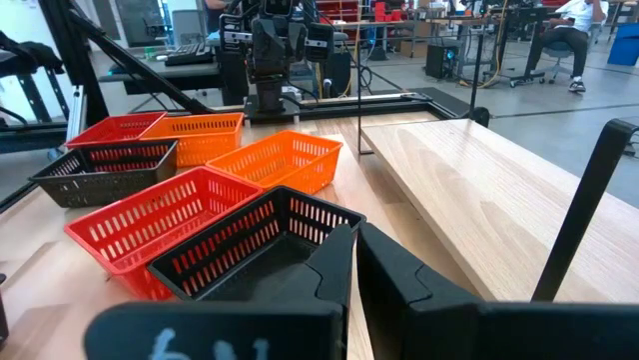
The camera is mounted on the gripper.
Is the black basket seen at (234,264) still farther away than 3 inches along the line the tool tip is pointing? Yes
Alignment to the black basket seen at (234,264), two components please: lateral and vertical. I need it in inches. Adjust 4.1 inches to the left and 5.6 inches down.
